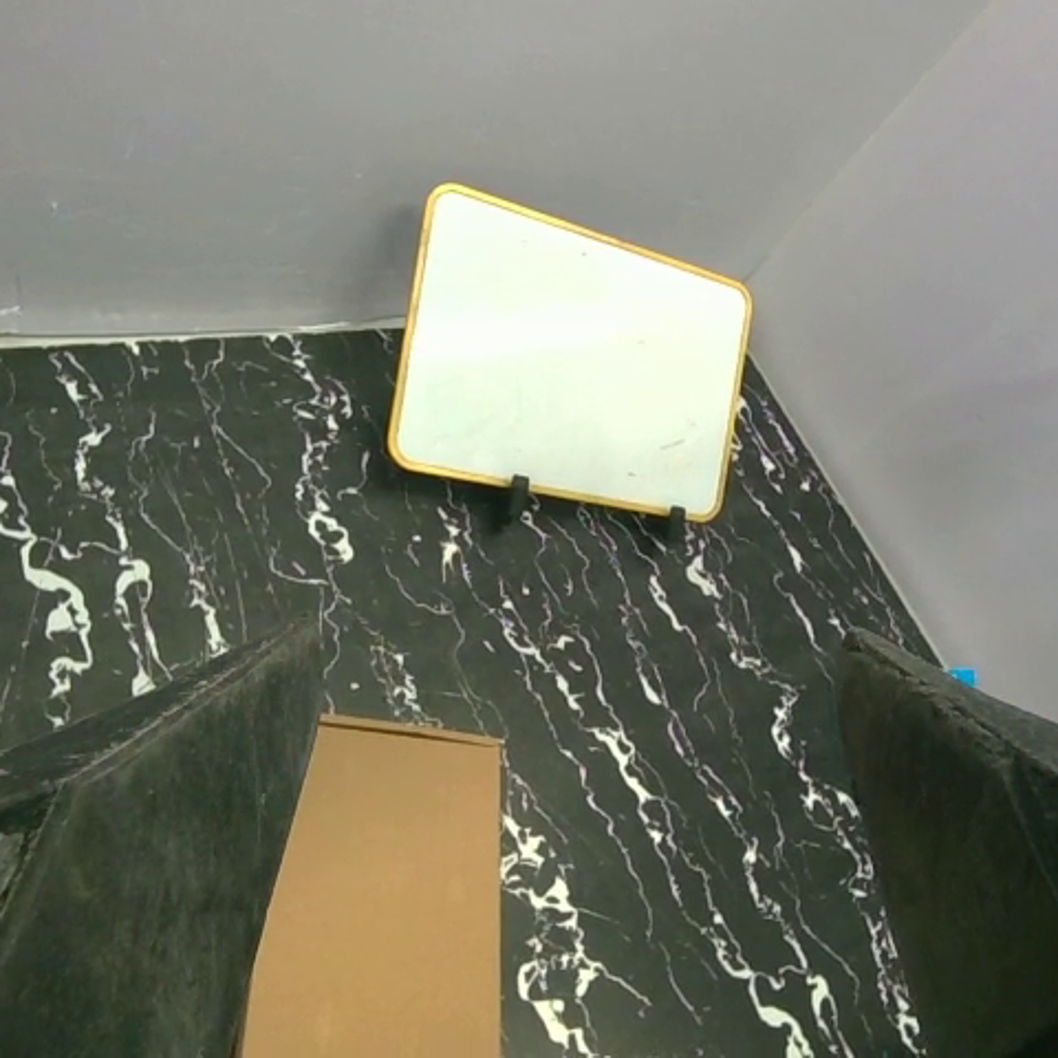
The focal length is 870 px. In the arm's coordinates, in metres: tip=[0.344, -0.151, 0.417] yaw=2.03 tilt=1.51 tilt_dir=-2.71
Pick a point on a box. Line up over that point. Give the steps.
Box: at (382, 937)
Going straight down, the gripper lands at: (196, 978)
Error right in the image ≈ 0.084 m
Error up in the image ≈ 0.023 m
Image right, in the arm's axes = (cos(yaw), sin(yaw)) = (cos(2.03), sin(2.03)) = (-0.443, 0.896)
Image up, in the arm's axes = (-sin(yaw), cos(yaw)) = (-0.896, -0.443)
Move = error right * image right + error up * image up = 0.084 * (-0.443, 0.896) + 0.023 * (-0.896, -0.443) = (-0.058, 0.065) m
Goal = tip + move = (0.344, -0.151) + (-0.058, 0.065) = (0.286, -0.086) m
Length of the move = sqrt((-0.058)^2 + 0.065^2) = 0.087 m
Lined up before moving (within 0.02 m)? 0.087 >= 0.02, so no
